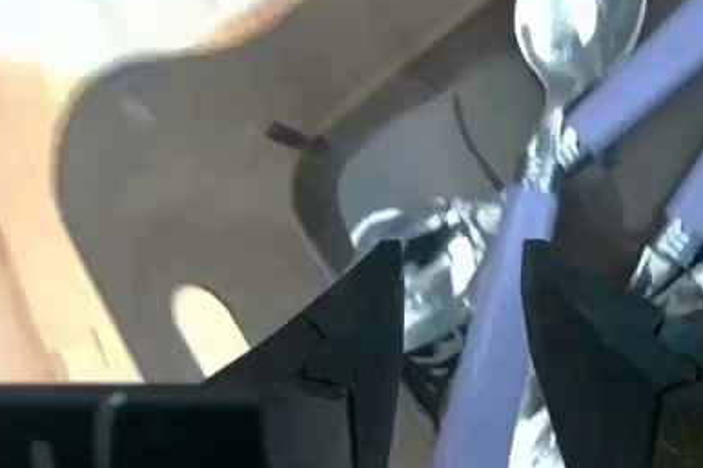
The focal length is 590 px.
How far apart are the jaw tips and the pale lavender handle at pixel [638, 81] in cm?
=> Around 8.0 centimeters to the pale lavender handle at pixel [638, 81].
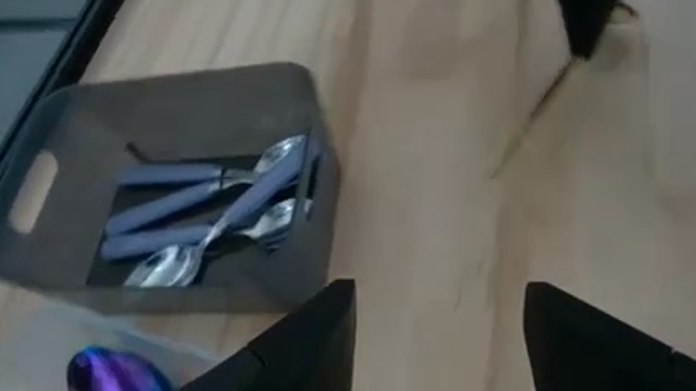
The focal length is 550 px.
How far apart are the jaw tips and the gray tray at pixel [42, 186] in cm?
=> Around 37.0 centimeters to the gray tray at pixel [42, 186].
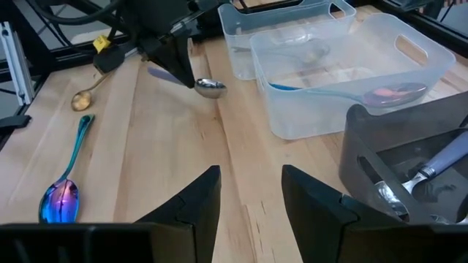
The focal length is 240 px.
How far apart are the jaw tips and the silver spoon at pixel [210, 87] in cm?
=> Around 25.4 centimeters to the silver spoon at pixel [210, 87].
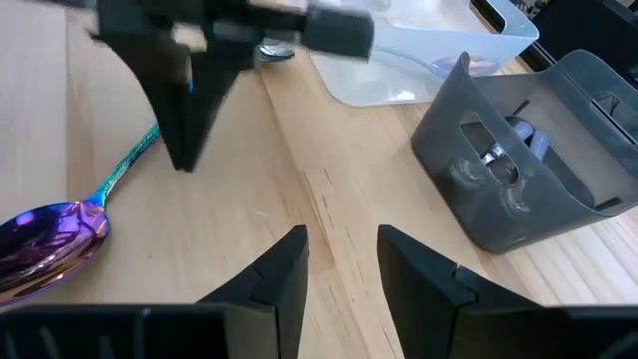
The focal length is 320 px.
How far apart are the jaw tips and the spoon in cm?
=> Around 14.5 centimeters to the spoon.
